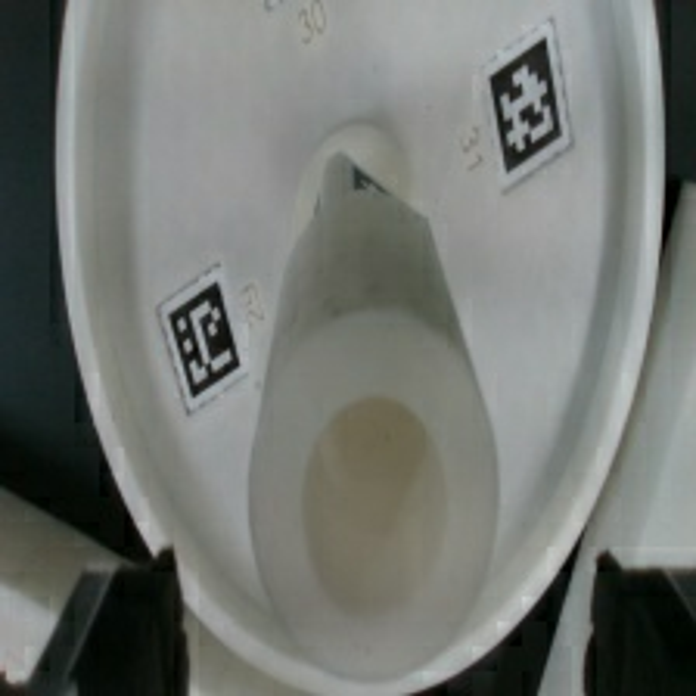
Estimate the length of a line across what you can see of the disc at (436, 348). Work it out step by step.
Physical size ~ 19.7 cm
Edges: (76, 348), (644, 348)
Size in the image = 644 - 76 = 568 px
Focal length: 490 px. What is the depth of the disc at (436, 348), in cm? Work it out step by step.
Distance = focal length * physical size / size in the image = 490 * 19.7 / 568 = 17.0 cm
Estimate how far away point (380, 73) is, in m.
0.167
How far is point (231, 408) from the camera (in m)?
0.184
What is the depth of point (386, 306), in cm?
7.6
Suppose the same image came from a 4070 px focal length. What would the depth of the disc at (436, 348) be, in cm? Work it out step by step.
Distance = focal length * physical size / size in the image = 4070 * 19.7 / 568 = 141.2 cm
